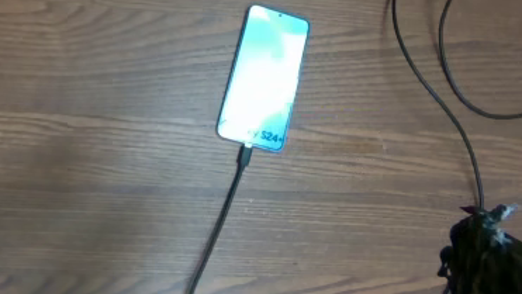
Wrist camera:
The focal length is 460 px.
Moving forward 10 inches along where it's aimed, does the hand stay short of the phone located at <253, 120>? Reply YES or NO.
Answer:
YES
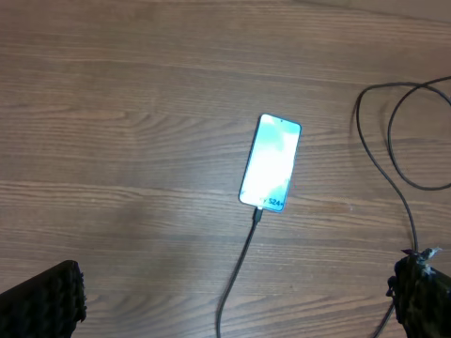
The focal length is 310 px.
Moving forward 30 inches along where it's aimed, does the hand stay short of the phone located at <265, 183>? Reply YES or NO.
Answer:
NO
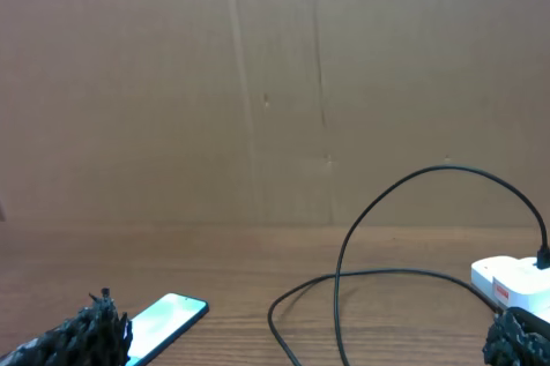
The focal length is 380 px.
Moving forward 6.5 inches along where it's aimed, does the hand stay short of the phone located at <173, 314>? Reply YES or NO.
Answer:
YES
